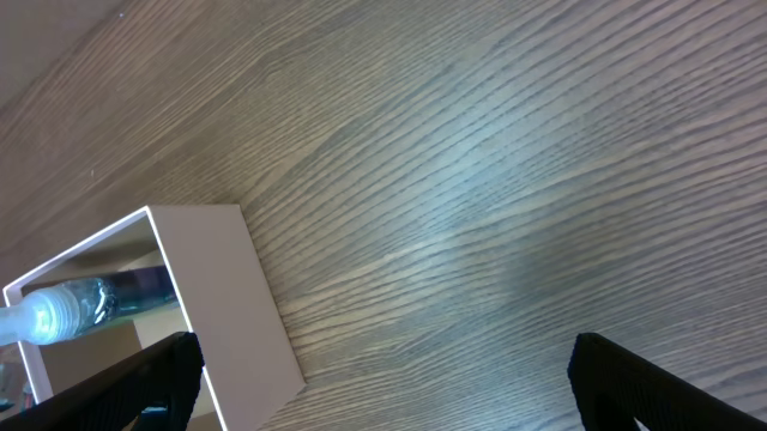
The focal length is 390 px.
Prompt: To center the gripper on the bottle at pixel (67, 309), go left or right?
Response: left

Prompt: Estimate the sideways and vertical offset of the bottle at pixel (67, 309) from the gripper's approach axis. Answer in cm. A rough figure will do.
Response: 24 left, 12 down

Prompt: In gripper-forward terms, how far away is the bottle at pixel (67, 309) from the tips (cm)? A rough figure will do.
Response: 16

